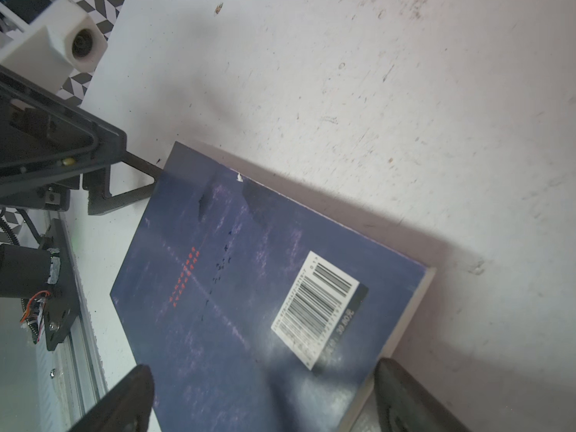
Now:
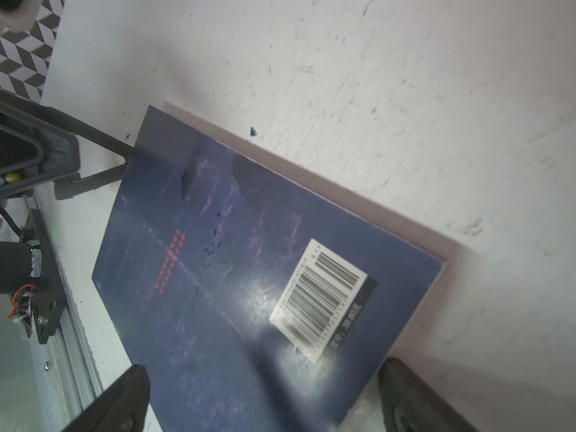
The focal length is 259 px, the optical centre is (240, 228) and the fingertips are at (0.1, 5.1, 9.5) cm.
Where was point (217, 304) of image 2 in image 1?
[224, 315]
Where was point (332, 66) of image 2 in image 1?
[354, 119]
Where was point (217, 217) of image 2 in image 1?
[228, 234]
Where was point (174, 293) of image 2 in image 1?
[186, 306]
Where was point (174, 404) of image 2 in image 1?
[178, 416]
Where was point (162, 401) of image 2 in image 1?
[167, 412]
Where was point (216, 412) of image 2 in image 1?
[217, 422]
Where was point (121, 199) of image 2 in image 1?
[145, 221]
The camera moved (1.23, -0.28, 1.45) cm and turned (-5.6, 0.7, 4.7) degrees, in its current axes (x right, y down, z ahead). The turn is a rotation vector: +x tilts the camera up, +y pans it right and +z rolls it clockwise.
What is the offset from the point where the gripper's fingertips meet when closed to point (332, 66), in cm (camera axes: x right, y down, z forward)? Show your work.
In image 1: (354, 119)
Lens distortion: small
Without the rotation = (354, 119) rotated by (5.6, -0.7, -4.7) degrees = (345, 79)
Disparity in x = 345 − 332 = 13 px
Pixels from centre = 345 − 240 = 105 px
Depth = (focal length × move right − pixels from centre × move ahead) / disparity = (259 × 1.23 − 105 × 1.45) / 13 = (318.57 − 152.25) / 13 = 166.32 / 13 = 12.8 cm
Right of the camera ≈ 4.5 cm
Down from the camera ≈ -7.5 cm
Offset = (right, down, depth) − fingertips = (4.5, -7.5, 12.8) − (0.1, 5.1, 9.5) = (4.4, -12.6, 3.3) cm
Between the fingers? no
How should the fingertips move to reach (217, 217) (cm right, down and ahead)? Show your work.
In image 1: (228, 234)
Lens distortion: small
Without the rotation = (228, 234) rotated by (5.6, -0.7, -4.7) degrees = (224, 210)
Disparity in x = 224 − 217 = 7 px, too small to triangulate
Depth by eye ≈ 13.9 cm
Right of the camera = (x − centre x) × depth / focal length = (217 − 240) × 13.9 / 259 = -1.2 cm
Down from the camera = (y − centre y) × depth / focal length = (217 − 228) × 13.9 / 259 = -0.6 cm
Offset = (right, down, depth) − fingertips = (-1.2, -0.6, 13.9) − (0.1, 5.1, 9.5) = (-1.3, -5.7, 4.4) cm
Between the fingers? no
